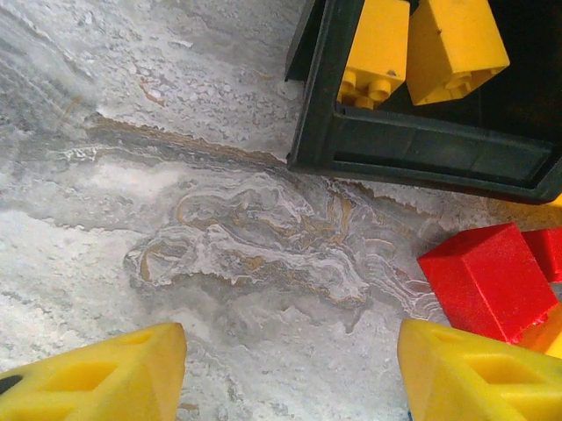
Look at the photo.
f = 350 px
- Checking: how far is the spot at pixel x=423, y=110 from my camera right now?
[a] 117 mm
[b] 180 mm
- [b] 180 mm
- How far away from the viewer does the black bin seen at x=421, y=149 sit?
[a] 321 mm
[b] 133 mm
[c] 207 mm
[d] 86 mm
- [b] 133 mm
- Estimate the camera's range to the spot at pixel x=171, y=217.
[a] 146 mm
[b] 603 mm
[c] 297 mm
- [a] 146 mm
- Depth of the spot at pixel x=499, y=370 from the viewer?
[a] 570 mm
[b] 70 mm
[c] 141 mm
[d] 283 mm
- [b] 70 mm
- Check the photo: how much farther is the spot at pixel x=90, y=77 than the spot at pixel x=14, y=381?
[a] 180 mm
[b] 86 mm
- [b] 86 mm
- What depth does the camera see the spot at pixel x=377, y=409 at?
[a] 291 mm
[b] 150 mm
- [b] 150 mm
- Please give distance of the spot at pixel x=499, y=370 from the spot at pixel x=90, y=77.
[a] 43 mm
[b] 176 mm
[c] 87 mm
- [b] 176 mm
